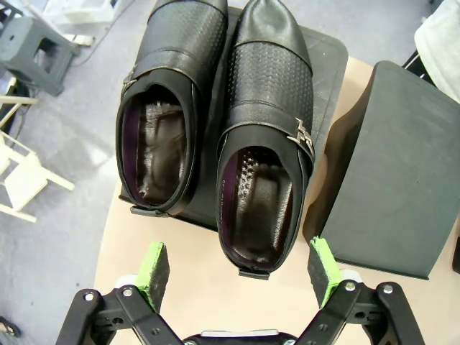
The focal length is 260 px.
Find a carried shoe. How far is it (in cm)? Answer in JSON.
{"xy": [254, 127], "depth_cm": 17.6}
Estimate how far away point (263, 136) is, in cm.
17.4
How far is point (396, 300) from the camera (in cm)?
8.0
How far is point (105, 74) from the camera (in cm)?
116.3
